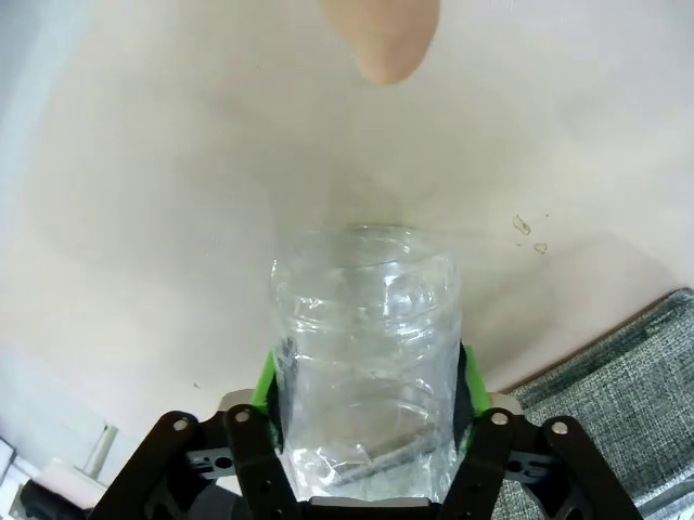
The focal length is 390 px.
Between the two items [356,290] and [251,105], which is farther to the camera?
[356,290]

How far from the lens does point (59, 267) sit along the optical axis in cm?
16.5

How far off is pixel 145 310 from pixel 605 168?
209 millimetres

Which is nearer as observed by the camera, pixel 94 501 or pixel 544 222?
pixel 544 222

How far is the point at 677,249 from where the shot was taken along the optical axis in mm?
133

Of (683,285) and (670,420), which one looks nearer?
(670,420)

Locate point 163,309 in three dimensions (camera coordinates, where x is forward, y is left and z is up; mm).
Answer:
(174, 90, -21)

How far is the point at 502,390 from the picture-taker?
0.19m

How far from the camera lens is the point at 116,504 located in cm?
6.7

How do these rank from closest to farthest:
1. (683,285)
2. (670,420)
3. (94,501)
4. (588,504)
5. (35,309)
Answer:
(588,504), (670,420), (683,285), (35,309), (94,501)

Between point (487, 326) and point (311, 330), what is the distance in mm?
78

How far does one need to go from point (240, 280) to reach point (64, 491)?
1378 millimetres

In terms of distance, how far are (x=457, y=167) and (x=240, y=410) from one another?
0.10 meters

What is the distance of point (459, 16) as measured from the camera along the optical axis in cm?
9.6

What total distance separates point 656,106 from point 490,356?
0.13m

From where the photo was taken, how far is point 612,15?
0.09 m

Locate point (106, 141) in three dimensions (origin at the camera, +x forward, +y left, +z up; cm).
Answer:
(12.6, 9.3, 4.7)

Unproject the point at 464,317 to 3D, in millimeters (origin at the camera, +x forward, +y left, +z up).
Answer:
(162, -49, -23)

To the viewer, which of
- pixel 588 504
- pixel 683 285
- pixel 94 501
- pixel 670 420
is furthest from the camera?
pixel 94 501

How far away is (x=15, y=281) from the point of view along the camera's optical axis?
6.94 inches

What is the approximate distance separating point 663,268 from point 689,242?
18mm

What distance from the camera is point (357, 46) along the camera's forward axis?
0.343 ft

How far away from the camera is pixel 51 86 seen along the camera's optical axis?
11.1 cm
